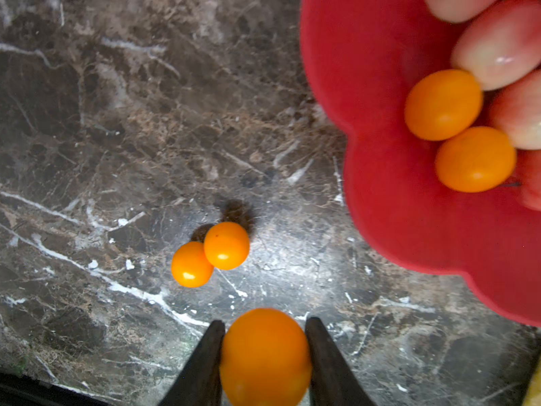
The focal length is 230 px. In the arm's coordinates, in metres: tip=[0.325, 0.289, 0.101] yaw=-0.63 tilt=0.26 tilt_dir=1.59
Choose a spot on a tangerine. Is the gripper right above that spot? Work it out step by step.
Tangerine: pixel (264, 355)
Where the gripper would land: (267, 332)
Offset right in the picture: about 0.003 m
Offset up in the picture: about 0.010 m (measured in the arm's xy plane; from this camera angle, the point appears below the landing spot)
Picture right, in the arm's axes = (cos(yaw), sin(yaw)) = (cos(-0.63), sin(-0.63)) = (0.808, -0.589)
Picture up, in the arm's axes = (-sin(yaw), cos(yaw)) = (0.589, 0.808)
Move = offset right * picture right + offset up * picture up = 0.003 * (0.808, -0.589) + 0.010 * (0.589, 0.808) = (0.008, 0.006) m
Goal = tip + move = (0.325, 0.289) + (0.008, 0.006) = (0.333, 0.295) m
Length of the move = sqrt(0.008^2 + 0.006^2) = 0.010 m
Lined up (within 0.02 m)? 0.010 < 0.02, so yes
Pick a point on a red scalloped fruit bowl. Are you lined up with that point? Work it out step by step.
Red scalloped fruit bowl: pixel (399, 210)
Where the gripper would land: (267, 332)
Offset right in the picture: about 0.065 m
Offset up in the picture: about 0.038 m
Picture right, in the arm's axes = (cos(yaw), sin(yaw)) = (cos(-0.63), sin(-0.63)) = (0.808, -0.589)
Picture up, in the arm's axes = (-sin(yaw), cos(yaw)) = (0.589, 0.808)
Move = offset right * picture right + offset up * picture up = 0.065 * (0.808, -0.589) + 0.038 * (0.589, 0.808) = (0.075, -0.008) m
Goal = tip + move = (0.325, 0.289) + (0.075, -0.008) = (0.400, 0.281) m
Length of the move = sqrt(0.075^2 + (-0.008)^2) = 0.075 m
Lined up (within 0.02 m)? 0.075 >= 0.02, so no
